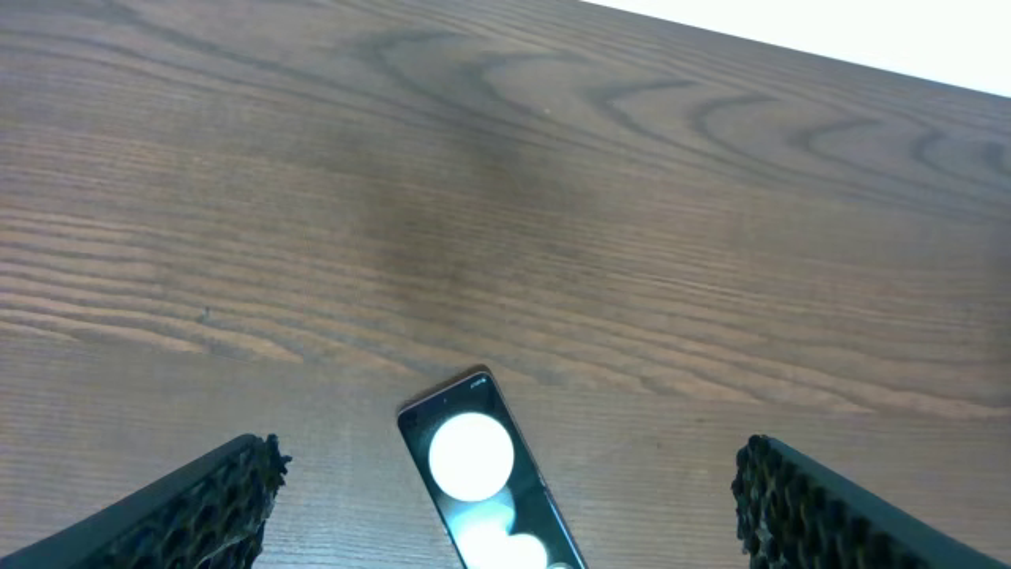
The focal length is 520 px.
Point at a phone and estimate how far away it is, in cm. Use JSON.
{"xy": [493, 500], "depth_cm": 33.5}
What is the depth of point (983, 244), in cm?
49.1
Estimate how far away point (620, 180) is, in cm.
42.8
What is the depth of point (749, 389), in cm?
40.0
